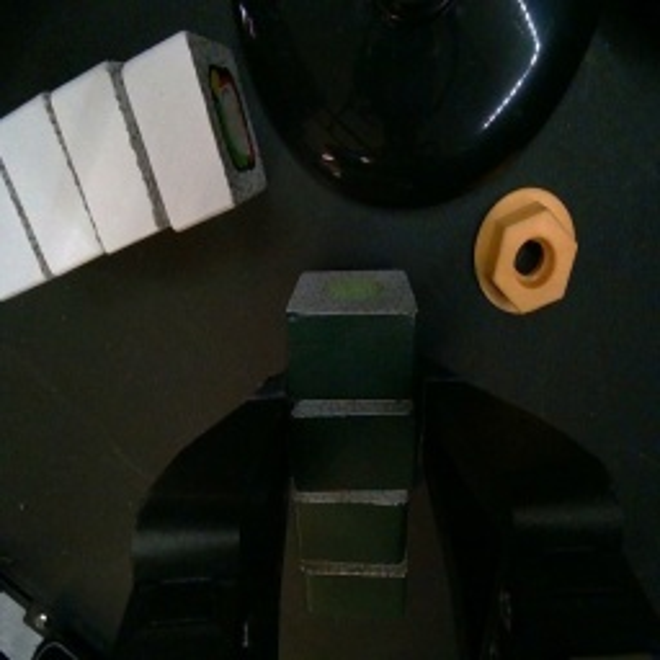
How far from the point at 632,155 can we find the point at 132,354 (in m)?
0.19

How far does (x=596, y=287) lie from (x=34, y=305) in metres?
0.22

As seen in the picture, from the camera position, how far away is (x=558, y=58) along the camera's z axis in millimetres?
115

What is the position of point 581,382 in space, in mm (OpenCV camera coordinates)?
(93, 15, 150)

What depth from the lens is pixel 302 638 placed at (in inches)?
7.73

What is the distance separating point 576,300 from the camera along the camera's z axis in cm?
14.3

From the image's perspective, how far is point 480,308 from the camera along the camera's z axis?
0.480 feet

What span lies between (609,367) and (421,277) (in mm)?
74

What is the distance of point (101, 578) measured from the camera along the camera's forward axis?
200mm

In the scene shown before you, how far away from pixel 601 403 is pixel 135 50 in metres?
0.19

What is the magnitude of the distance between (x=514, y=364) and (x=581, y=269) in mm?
34

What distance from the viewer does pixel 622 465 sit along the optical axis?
15.6cm

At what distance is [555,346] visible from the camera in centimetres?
14.8

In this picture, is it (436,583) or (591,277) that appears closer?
(591,277)

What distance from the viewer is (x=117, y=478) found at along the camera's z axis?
18.4 centimetres

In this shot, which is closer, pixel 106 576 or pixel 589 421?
pixel 589 421

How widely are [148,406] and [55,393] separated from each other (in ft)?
0.14

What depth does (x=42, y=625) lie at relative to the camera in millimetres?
208

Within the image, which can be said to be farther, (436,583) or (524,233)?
(436,583)

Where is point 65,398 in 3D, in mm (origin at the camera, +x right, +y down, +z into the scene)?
(-117, 23, 177)

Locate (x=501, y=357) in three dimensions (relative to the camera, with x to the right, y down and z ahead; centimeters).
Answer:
(6.3, 0.8, 15.1)
